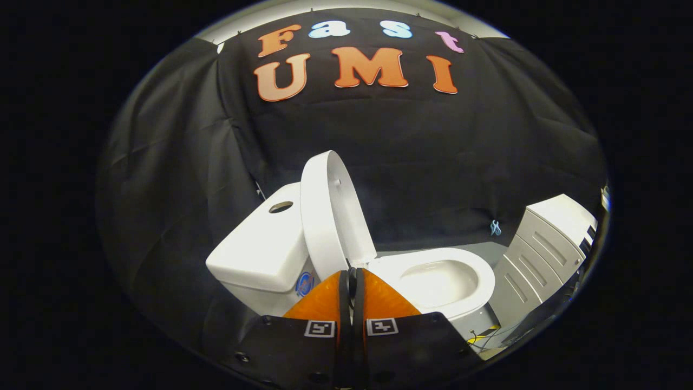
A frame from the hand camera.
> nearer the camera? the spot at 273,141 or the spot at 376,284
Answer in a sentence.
The spot at 376,284 is closest.
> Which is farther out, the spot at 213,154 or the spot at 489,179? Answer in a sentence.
The spot at 489,179, it's more distant.
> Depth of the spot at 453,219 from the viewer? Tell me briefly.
Estimated at 111.8 cm.
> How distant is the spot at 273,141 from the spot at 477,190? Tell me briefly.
Somewhere around 134.1 cm.
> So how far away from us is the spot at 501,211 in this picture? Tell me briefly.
Looks like 104.1 cm.
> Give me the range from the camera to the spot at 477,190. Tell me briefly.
Roughly 98.8 cm from the viewpoint.
